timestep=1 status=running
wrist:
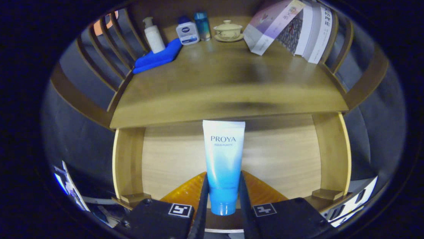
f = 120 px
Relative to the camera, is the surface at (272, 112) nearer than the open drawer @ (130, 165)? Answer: Yes
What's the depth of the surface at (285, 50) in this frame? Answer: 22.1cm
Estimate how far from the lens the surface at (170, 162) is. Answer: 26.9cm
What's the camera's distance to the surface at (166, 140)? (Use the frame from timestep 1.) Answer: 29.8cm
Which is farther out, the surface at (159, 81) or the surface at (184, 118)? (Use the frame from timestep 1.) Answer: The surface at (159, 81)
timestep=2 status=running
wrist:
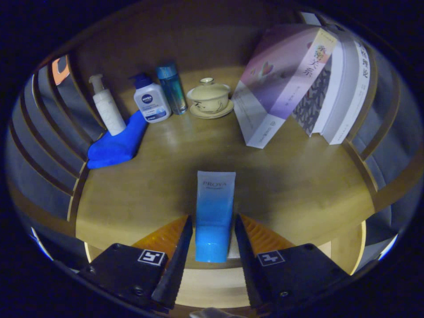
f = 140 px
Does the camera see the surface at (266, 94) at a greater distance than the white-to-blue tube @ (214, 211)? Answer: Yes
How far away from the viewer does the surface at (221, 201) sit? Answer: 12.1cm
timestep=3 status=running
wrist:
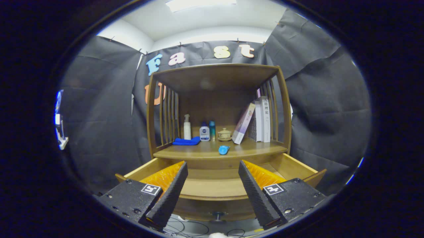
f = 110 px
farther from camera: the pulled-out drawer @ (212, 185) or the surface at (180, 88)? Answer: The surface at (180, 88)
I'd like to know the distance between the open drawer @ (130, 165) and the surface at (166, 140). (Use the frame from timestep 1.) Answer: 13.0cm
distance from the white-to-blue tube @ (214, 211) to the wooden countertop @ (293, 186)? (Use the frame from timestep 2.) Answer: 9.7cm
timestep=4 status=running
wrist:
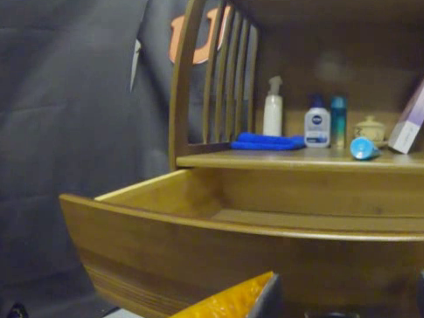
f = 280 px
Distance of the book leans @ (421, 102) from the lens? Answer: 40.6cm
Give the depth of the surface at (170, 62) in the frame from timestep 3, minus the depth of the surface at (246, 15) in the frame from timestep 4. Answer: 38.1cm
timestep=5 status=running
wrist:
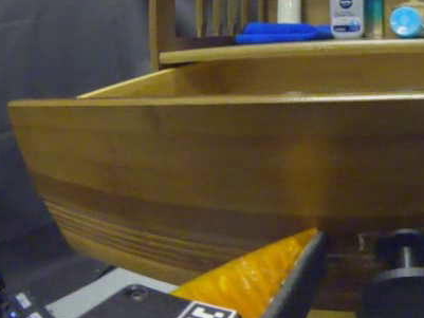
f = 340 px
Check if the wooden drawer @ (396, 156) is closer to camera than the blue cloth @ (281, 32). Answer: Yes
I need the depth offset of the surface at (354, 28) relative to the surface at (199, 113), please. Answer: 38.1cm
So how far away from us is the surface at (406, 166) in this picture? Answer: 11.4cm
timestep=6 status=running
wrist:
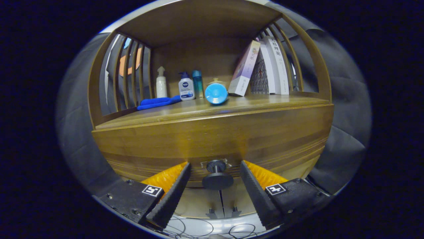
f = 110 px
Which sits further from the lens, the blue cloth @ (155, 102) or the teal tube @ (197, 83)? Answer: The teal tube
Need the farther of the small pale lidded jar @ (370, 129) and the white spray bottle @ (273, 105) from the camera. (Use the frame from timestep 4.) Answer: The white spray bottle
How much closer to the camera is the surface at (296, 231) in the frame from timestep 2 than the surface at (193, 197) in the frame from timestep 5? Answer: 6.6cm
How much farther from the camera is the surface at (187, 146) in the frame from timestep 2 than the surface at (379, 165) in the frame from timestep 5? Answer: 10.0cm
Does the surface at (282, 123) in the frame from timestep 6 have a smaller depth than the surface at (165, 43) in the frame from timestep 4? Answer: Yes
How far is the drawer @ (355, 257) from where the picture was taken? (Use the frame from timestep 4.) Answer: 12.6cm
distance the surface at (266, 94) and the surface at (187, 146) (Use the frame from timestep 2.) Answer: 14.2cm
